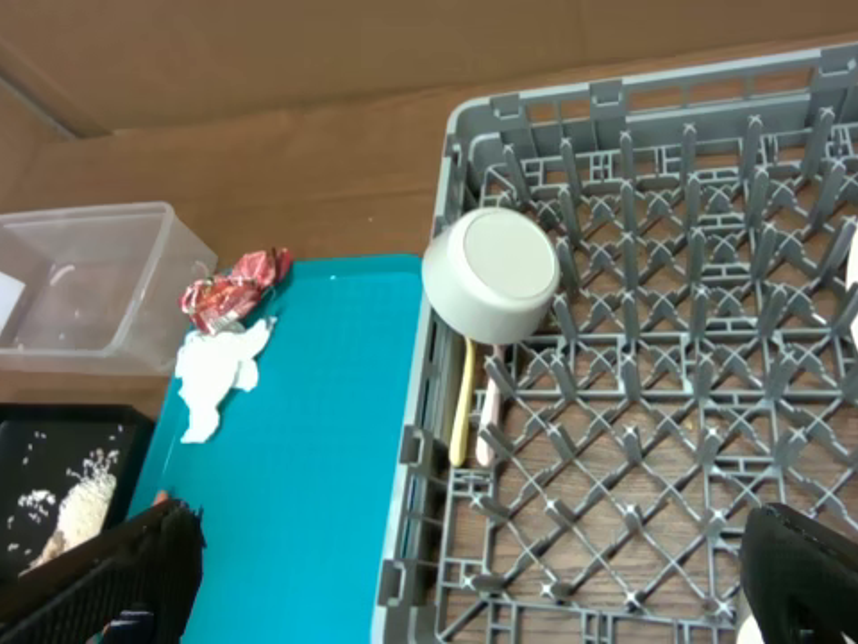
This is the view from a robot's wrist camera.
From where the picture was taken, the white bowl seen at (488, 258) is about 0.456 meters away.
In real life, the red wrapper is about 0.120 meters long.
A grasp on the red wrapper requires a jaw opening of about 0.049 meters.
Measured from the camera, the red wrapper is 0.620 meters away.
The camera's distance to the teal tray comes out to 0.554 meters.
Measured across, the white bowl seen at (488, 258) comes to 0.106 meters.
